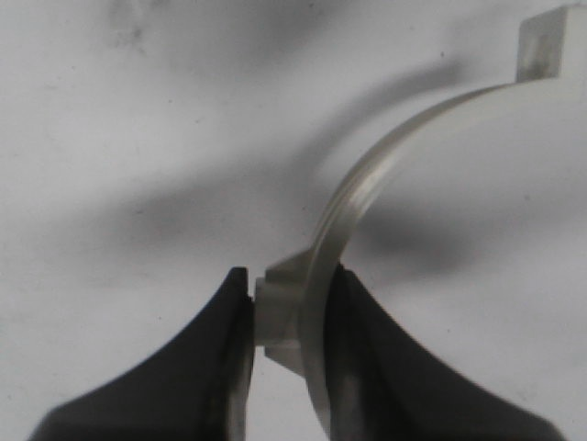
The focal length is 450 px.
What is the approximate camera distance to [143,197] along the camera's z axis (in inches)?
6.17

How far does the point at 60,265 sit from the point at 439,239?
0.137 m

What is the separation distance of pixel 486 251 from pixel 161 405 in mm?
141

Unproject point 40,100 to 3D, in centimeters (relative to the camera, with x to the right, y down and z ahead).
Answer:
(-8.2, -3.2, 14.6)

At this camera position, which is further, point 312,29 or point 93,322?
point 93,322

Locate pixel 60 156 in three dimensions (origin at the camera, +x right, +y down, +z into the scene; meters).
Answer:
(-0.078, -0.014, 0.151)

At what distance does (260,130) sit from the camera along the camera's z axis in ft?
0.504

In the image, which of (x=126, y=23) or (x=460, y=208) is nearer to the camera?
(x=126, y=23)

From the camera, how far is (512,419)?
0.063m

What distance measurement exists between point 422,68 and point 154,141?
93 millimetres

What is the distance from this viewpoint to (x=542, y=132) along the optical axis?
16.1 cm

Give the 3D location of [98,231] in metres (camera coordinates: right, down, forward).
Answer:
(-0.069, 0.011, 0.159)

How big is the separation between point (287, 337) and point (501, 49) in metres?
0.118

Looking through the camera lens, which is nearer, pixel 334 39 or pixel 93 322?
pixel 334 39

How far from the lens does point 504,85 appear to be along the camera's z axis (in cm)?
11.4

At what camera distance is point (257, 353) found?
0.177m

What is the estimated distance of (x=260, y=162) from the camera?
156mm

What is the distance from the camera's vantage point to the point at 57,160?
0.496 ft

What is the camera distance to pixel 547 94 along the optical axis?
112mm

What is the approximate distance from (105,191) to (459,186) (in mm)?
125

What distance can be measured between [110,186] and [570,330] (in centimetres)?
18.5
